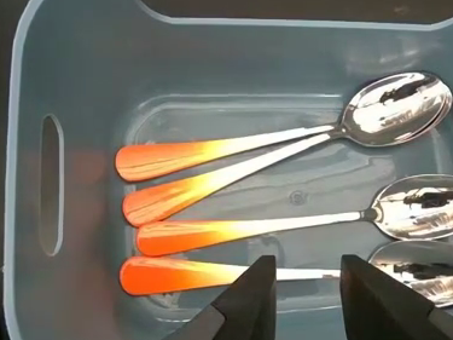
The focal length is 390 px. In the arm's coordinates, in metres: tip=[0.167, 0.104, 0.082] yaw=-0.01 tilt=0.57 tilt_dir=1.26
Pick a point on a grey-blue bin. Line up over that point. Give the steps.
Grey-blue bin: at (141, 76)
Going straight down, the gripper lands at: (259, 275)
Gap right in the image ≈ -0.058 m
Gap up in the image ≈ 0.089 m
Image right, in the arm's axes = (cos(yaw), sin(yaw)) = (cos(-0.01), sin(-0.01)) = (1.000, -0.010)
Image up, in the arm's axes = (-sin(yaw), cos(yaw)) = (0.010, 1.000)
Move = gap right × image right + gap up × image up = -0.058 × (1.000, -0.010) + 0.089 × (0.010, 1.000) = (-0.057, 0.090) m
Target = tip + move = (0.167, 0.104) + (-0.057, 0.090) = (0.110, 0.194) m
Distance to move = √((-0.057)² + 0.090²) = 0.107 m
Already lined up (within 0.02 m)? 0.107 ≥ 0.02, so no
